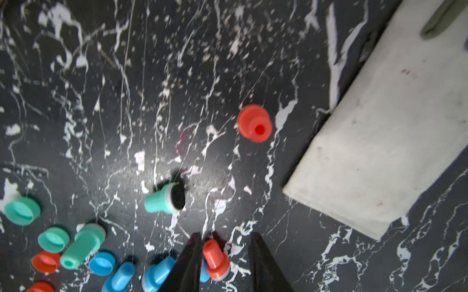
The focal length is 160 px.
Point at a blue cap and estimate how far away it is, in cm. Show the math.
Pixel: (101, 262)
Opposite edges: (92, 258), (113, 268)
Size in the image = √((113 - 92)² + (268 - 258)²) = 23 px
True size ≈ 2.6 cm
Distance from the camera = focal length · true size / size in the image = 160 · 2.6 / 23 = 18.1 cm
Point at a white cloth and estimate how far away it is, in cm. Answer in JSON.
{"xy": [380, 139], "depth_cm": 15.2}
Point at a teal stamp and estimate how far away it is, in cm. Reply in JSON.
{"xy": [164, 198], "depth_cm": 14.5}
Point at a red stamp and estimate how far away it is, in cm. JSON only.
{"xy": [215, 258], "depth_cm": 17.7}
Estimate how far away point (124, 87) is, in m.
0.14
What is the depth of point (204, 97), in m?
0.14
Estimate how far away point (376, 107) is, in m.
0.14
